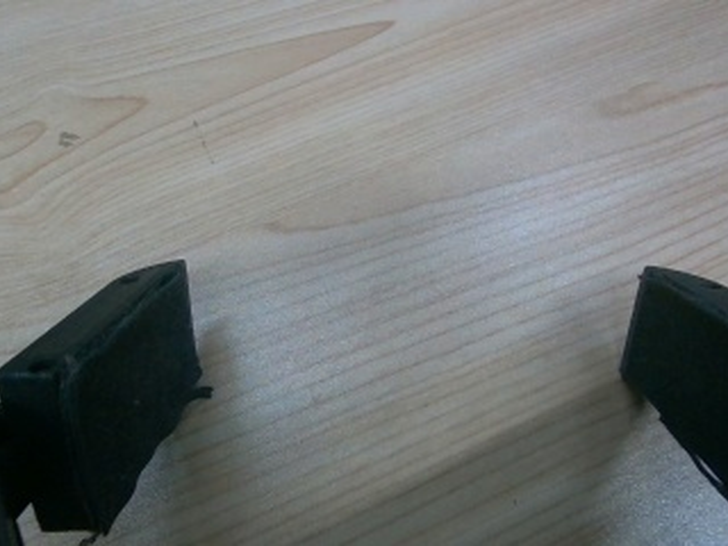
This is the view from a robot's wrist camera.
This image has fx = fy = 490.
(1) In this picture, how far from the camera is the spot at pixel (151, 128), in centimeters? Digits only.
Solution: 16
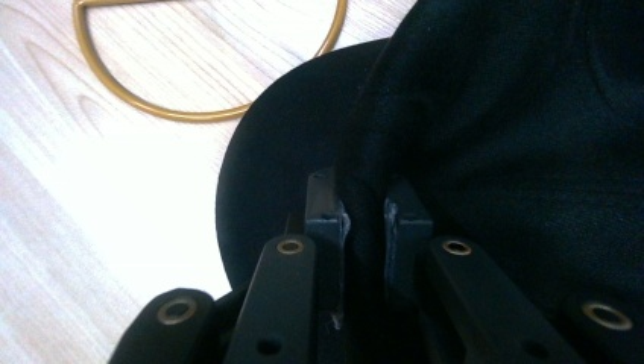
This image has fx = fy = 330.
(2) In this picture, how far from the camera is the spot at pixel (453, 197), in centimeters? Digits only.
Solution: 15
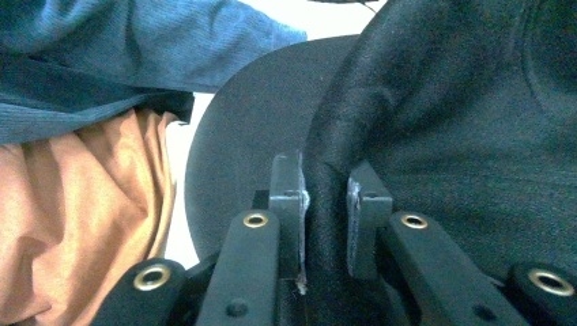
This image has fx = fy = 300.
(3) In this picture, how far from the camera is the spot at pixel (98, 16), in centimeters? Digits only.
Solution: 28
